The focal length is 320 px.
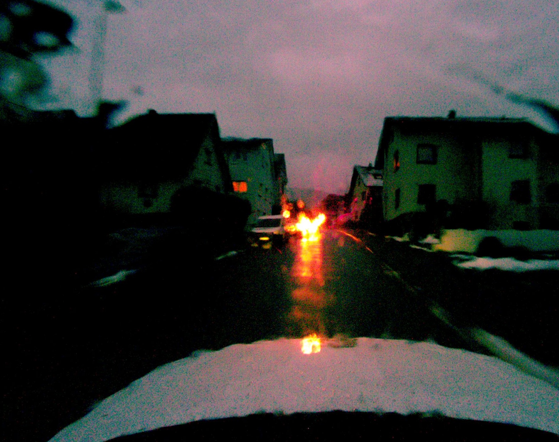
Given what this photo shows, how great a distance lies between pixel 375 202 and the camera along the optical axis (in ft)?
142

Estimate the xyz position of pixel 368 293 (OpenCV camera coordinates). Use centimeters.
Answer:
(181, 144, 636)

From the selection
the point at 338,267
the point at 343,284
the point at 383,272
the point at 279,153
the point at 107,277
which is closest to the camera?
the point at 107,277

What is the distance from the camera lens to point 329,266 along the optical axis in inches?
397

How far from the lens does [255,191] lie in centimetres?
3188

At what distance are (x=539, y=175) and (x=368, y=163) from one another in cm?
3816

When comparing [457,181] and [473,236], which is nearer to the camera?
[473,236]

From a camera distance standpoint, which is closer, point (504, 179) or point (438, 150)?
point (504, 179)

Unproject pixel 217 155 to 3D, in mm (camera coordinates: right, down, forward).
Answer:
(-4339, -4679, 24323)

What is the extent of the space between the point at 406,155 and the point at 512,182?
7955 mm

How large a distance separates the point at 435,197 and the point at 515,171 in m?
5.03

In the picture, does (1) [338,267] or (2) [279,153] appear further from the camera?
(2) [279,153]

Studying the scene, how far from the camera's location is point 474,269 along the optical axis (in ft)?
25.1

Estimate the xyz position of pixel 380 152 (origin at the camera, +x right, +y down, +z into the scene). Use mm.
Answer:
(9546, -6320, 29090)

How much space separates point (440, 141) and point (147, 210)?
1903 centimetres

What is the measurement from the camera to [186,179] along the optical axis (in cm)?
1984

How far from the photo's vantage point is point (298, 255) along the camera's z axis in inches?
520

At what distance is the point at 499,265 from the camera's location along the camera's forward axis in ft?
26.4

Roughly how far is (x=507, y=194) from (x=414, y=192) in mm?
5626

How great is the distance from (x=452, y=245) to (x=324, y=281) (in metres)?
7.35

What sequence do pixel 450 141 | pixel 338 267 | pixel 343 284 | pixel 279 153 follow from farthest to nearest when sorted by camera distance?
1. pixel 279 153
2. pixel 450 141
3. pixel 338 267
4. pixel 343 284

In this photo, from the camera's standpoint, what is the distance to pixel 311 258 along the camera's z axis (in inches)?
476

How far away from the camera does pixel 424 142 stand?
819 inches
